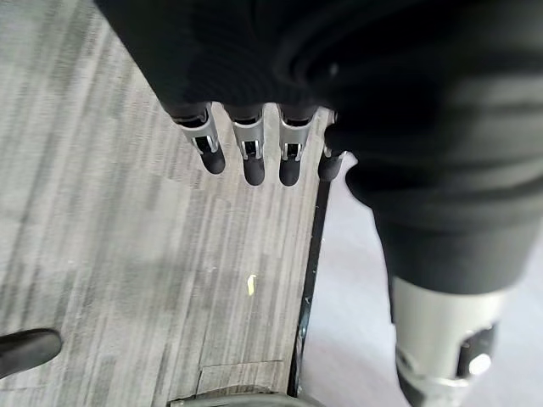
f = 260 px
Could you tell me how far apart pixel (x=27, y=29) and pixel (x=177, y=323) really are in meters? Round it. Leave out the unit.
0.63
depth of pixel (x=177, y=323)
Report lengths in meters. Round it. Leave out the unit.
0.63
Does pixel (x=223, y=75) appear closer to the camera than pixel (x=333, y=202) in this picture?
yep
Camera distance of pixel (x=222, y=69) in meters? Round it. Leave out the unit.
0.07
How far does pixel (x=497, y=359) sit from pixel (x=222, y=69) in meters? Round it. Leave out the unit.
0.77
Can you tell me whether pixel (x=27, y=29) or pixel (x=497, y=359) is closer to the camera?
pixel (x=27, y=29)
At what distance from the camera does pixel (x=420, y=292) appear in meters? Round it. Leave out the unit.
0.07
